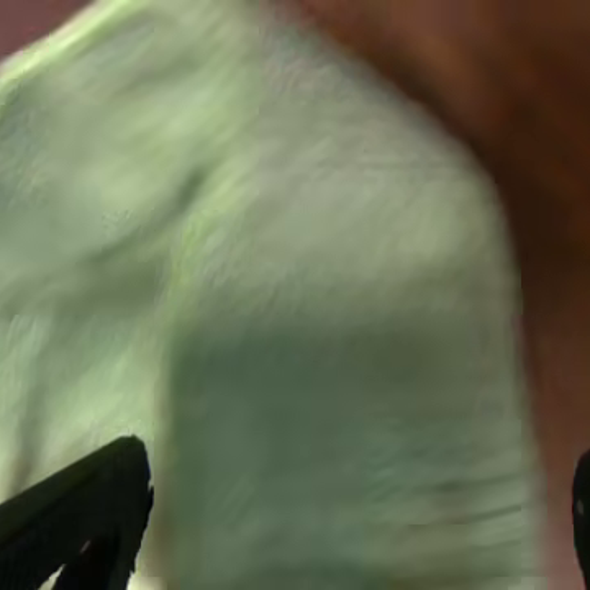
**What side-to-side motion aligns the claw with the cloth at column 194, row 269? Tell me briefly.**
From here, 1.7 inches left.

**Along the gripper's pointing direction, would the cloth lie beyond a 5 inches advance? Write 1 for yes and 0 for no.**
0

